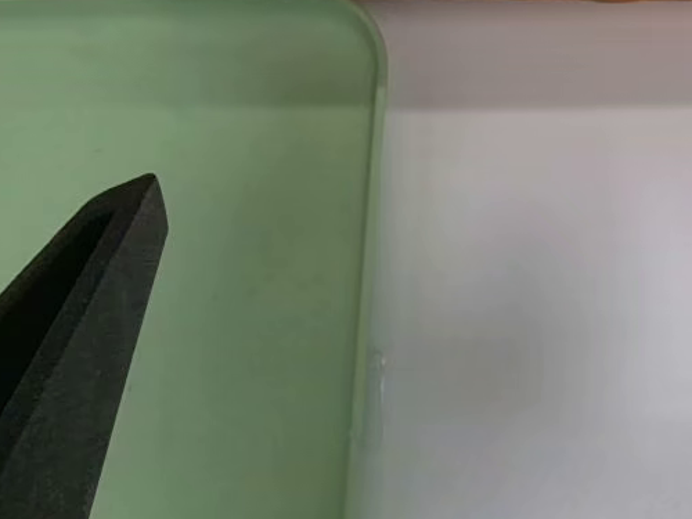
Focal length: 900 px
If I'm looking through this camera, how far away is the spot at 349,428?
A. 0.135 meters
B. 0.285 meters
B.
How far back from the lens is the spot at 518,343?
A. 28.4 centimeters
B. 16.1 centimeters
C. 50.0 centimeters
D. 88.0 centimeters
A.
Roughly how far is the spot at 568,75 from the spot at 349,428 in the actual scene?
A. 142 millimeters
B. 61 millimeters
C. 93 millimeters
A.
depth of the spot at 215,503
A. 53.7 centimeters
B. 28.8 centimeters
B.
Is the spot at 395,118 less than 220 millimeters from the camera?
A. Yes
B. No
B.
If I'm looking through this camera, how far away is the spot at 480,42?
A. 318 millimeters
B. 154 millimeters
A.
